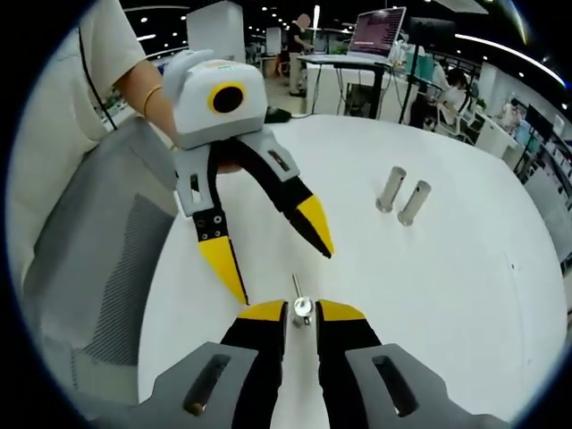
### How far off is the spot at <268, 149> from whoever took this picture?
Approx. 156 mm

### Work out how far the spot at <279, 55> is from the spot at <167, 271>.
Approx. 4673 mm

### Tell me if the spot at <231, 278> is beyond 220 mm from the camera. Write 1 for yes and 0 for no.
0

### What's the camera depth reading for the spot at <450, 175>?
Approx. 313 mm

